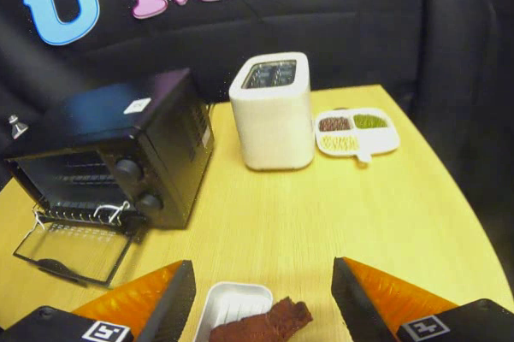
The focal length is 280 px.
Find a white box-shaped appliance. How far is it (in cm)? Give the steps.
Pixel: (271, 85)
Edge pixels: (234, 115), (311, 109)
Size in the image = √((311 - 234)² + (115 - 109)²) = 77 px
Physical size ≈ 11.7 cm
Depth = focal length · physical size / size in the image = 280 · 11.7 / 77 = 42.5 cm
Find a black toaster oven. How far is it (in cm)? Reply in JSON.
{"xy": [108, 162], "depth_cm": 31.0}
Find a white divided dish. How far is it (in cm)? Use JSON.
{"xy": [374, 141], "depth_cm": 45.8}
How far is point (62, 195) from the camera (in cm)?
45.2
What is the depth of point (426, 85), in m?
0.844
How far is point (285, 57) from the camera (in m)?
0.506
